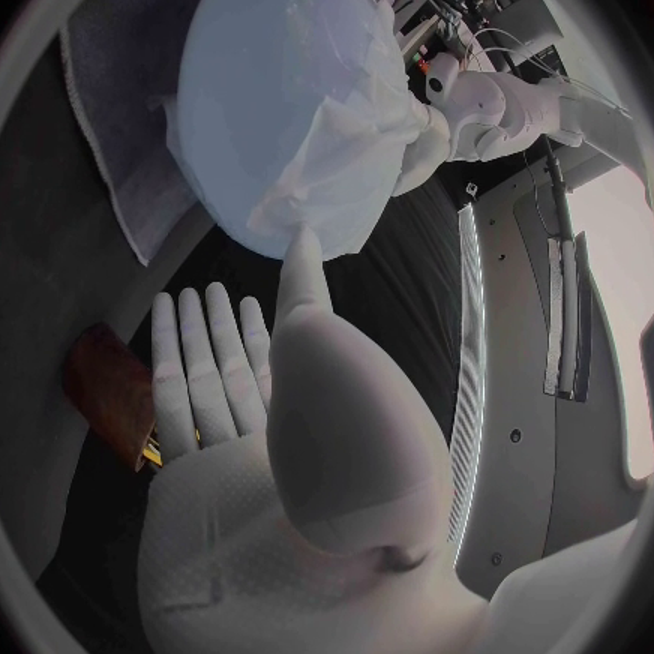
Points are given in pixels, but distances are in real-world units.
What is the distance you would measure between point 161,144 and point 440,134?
0.910 ft

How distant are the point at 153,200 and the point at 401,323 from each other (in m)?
1.198

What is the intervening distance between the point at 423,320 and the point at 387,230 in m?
0.553

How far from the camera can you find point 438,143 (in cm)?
18.1

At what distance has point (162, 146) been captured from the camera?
10.8cm

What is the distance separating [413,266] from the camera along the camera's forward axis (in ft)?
4.354

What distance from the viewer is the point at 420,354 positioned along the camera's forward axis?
126.5 centimetres

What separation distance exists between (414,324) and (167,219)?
1320 mm

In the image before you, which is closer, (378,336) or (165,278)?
(165,278)

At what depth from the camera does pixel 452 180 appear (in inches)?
83.74

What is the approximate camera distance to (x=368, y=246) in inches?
41.87

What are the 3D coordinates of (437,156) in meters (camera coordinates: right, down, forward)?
(0.146, -0.176, 0.206)

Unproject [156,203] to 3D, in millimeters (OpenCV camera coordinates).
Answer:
(-165, -98, 139)

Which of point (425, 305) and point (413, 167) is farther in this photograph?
point (425, 305)

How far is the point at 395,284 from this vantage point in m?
1.172

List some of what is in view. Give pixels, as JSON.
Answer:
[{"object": "white sheet mask", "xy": [342, 170]}, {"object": "brown holder", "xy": [108, 395]}]

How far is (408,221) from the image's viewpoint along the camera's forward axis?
4.545ft

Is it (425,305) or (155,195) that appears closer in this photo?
(155,195)
